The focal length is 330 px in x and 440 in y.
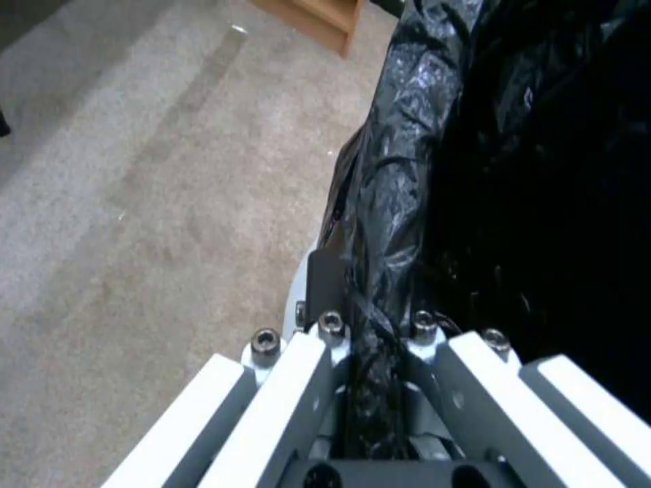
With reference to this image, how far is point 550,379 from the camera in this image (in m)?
0.074

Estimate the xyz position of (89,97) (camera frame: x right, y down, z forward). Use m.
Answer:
(-0.440, -0.205, 0.625)

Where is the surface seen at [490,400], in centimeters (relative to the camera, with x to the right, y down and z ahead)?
(3.5, 2.5, 7.0)

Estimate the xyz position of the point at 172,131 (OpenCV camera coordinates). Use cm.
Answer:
(-29.4, -16.2, 64.7)

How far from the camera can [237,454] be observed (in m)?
0.061

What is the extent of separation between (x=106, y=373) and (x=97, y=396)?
0.87 inches

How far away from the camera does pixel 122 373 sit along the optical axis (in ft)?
1.426

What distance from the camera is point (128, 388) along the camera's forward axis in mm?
430

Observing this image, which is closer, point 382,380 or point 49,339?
point 382,380

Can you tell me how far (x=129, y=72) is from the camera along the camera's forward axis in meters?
0.687

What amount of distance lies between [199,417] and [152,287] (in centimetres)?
48.6

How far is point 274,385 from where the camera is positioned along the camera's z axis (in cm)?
7.5

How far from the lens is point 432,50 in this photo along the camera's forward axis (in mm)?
122

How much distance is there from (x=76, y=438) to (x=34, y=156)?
35.8 cm

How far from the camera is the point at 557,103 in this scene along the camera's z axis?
7.00 inches

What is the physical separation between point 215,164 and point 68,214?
0.787 ft

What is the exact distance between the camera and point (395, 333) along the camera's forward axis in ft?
0.305

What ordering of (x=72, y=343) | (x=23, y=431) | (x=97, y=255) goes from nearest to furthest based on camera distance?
1. (x=23, y=431)
2. (x=72, y=343)
3. (x=97, y=255)

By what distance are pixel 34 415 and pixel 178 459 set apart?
0.465 m

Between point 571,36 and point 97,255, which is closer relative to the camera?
point 571,36

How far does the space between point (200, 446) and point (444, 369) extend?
5.9cm

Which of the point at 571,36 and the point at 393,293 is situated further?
the point at 571,36

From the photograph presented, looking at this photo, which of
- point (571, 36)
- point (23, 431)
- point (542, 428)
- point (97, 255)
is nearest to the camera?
point (542, 428)
